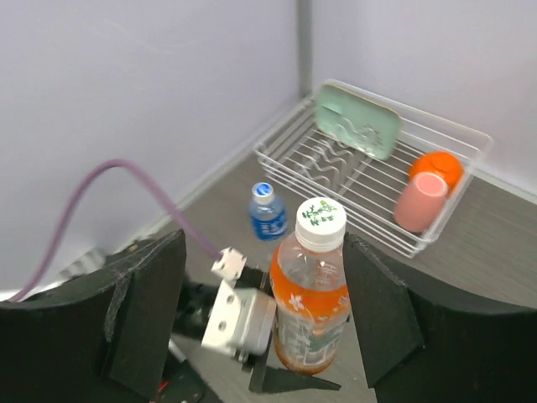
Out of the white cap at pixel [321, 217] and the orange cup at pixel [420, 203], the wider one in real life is the orange cup.
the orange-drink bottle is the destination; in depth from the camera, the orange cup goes closer
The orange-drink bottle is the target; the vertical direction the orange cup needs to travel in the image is down.
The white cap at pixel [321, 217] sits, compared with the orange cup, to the left in the photo.
